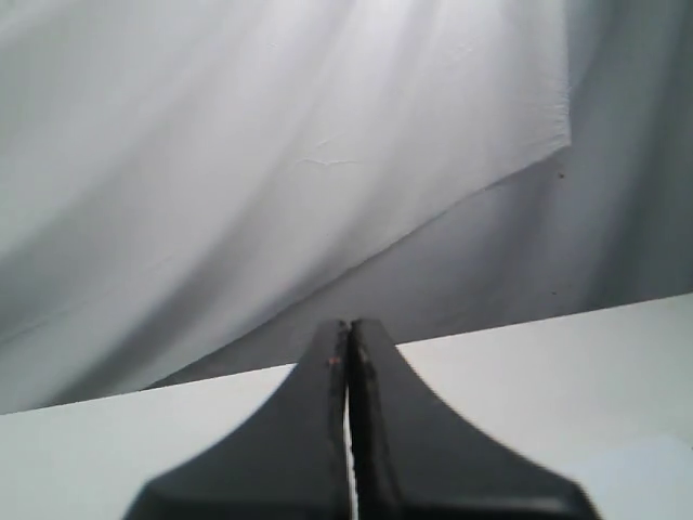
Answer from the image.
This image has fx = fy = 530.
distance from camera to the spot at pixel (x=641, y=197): 1245 mm
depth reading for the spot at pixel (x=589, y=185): 1227 mm
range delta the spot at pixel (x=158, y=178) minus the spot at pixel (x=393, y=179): -148 mm
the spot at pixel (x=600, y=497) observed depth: 488 mm
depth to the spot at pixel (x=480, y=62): 1036 mm
